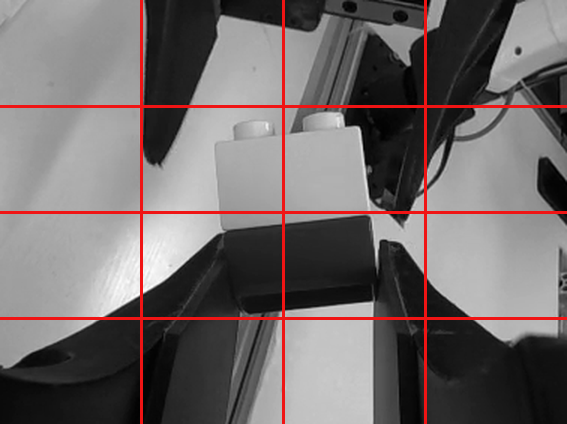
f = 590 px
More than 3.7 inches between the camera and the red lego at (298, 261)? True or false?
true

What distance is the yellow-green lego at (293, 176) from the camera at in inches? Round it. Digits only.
5

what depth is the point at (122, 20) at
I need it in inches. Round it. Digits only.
18

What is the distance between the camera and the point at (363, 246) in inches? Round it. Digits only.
5

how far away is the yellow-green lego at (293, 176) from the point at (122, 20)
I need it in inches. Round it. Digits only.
15

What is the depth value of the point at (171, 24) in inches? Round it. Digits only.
7

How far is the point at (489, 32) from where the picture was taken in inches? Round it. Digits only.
7

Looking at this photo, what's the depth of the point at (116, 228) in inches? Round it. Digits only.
16

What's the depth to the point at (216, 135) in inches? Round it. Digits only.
20

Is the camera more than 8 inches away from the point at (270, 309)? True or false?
false

